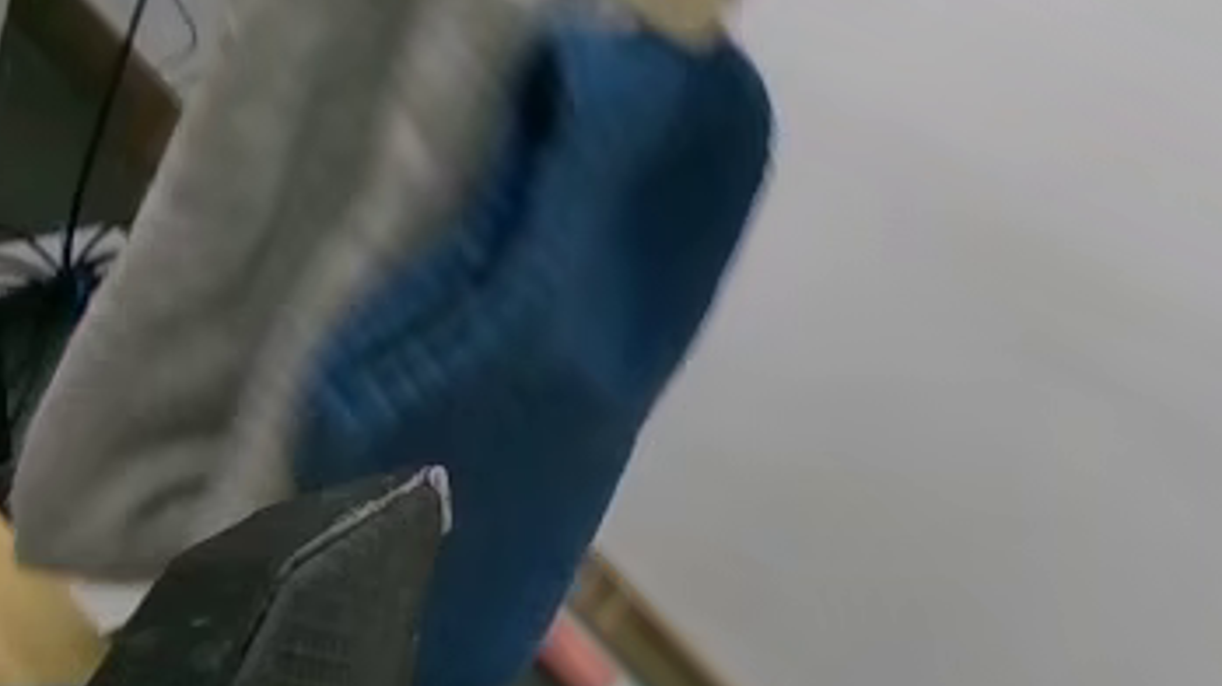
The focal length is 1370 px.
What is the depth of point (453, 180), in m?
0.228
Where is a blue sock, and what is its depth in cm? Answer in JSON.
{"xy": [512, 358], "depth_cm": 21.9}
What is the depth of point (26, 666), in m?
0.278
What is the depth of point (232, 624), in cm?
7.2
